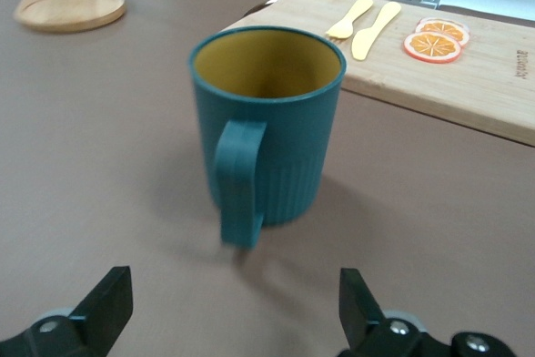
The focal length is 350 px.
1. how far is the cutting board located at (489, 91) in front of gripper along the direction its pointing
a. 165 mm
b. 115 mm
a
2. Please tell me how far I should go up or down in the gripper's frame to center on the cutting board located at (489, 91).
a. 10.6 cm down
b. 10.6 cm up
b
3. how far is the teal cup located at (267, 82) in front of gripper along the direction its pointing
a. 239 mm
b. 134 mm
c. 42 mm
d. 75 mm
d
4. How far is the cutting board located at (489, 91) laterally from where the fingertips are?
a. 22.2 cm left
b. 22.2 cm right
b
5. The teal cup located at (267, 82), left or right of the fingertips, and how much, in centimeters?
1.7 cm right
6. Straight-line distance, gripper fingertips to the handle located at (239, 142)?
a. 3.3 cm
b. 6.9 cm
b
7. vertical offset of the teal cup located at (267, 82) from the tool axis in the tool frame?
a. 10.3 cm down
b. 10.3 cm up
b
